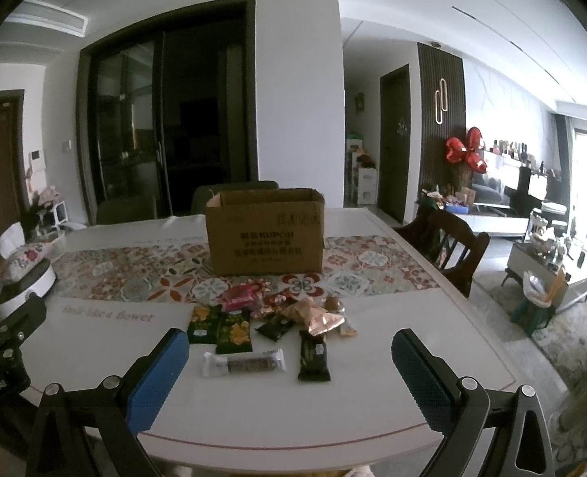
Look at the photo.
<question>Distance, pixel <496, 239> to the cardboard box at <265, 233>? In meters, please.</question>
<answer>3.626</answer>
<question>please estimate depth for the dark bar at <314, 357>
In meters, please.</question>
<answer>0.295</answer>
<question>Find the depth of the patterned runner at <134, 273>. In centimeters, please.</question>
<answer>52.4</answer>
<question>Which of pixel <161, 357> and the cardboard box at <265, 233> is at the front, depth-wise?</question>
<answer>pixel <161, 357></answer>
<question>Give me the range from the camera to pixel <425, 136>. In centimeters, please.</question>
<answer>230.7</answer>
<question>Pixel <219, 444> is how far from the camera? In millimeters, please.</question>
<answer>182</answer>
